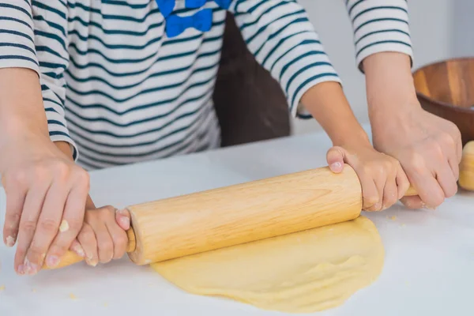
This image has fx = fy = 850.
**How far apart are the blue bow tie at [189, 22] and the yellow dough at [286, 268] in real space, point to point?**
411 mm

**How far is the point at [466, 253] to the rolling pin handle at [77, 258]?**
413 mm

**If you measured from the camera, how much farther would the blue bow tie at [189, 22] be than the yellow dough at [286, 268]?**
257 mm

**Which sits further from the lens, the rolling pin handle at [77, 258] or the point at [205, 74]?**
The point at [205, 74]

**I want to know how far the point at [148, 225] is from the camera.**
884 mm

